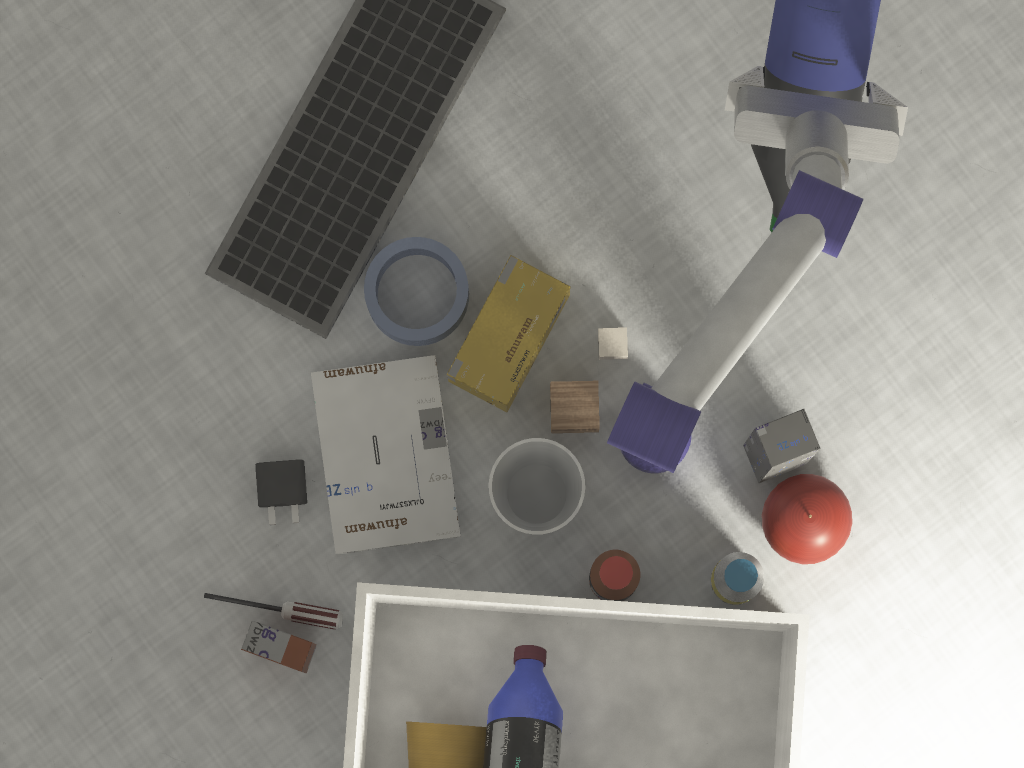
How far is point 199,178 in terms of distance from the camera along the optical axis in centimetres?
365.3

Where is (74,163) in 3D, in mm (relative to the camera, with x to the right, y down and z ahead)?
(-416, -209, 3655)

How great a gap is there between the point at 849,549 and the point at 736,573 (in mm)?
162

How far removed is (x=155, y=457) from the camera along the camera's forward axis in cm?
362.8

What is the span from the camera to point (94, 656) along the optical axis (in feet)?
11.85

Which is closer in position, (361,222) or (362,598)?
(362,598)

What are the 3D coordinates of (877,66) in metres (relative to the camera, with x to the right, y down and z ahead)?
(0.348, -0.302, 3.659)

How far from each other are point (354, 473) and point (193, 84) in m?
0.40

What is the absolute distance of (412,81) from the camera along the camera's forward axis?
364.3cm

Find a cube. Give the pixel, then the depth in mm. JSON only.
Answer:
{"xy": [574, 407], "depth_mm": 3586}

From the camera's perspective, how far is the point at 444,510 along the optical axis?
11.828ft

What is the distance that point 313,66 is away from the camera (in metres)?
3.66

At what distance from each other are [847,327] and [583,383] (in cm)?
26.0

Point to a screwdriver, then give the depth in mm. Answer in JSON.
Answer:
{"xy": [295, 612], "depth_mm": 3597}

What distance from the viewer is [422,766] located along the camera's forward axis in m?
3.53

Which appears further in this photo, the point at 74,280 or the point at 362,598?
the point at 74,280

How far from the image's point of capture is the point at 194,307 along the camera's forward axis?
11.947 ft

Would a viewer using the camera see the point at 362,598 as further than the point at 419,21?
No

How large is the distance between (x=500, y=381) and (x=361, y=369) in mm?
145
